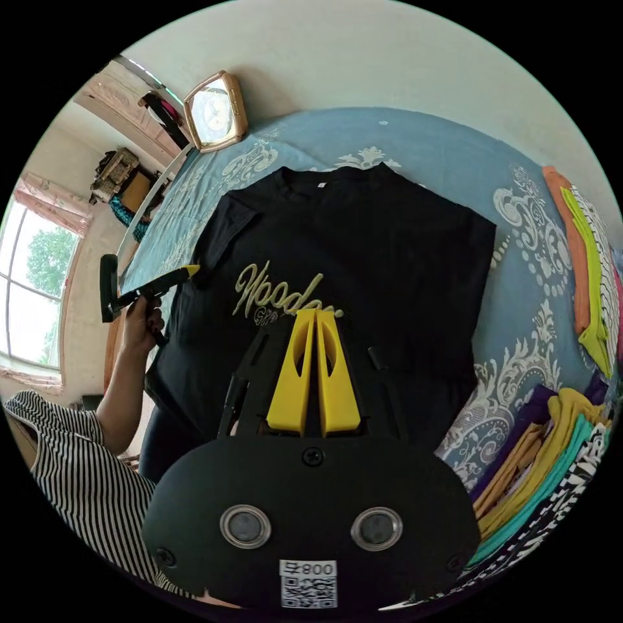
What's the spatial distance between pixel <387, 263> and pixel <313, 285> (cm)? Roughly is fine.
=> Taking depth into account, pixel <387, 263> and pixel <313, 285> are 11 centimetres apart.
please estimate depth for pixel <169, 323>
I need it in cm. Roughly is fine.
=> From the look of it, pixel <169, 323> is 37 centimetres from the camera.
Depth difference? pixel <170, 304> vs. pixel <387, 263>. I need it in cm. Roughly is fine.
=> The depth gap between pixel <387, 263> and the farther pixel <170, 304> is 16 centimetres.
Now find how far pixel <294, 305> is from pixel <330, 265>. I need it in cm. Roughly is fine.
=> From pixel <330, 265> to pixel <294, 305> it is 8 centimetres.
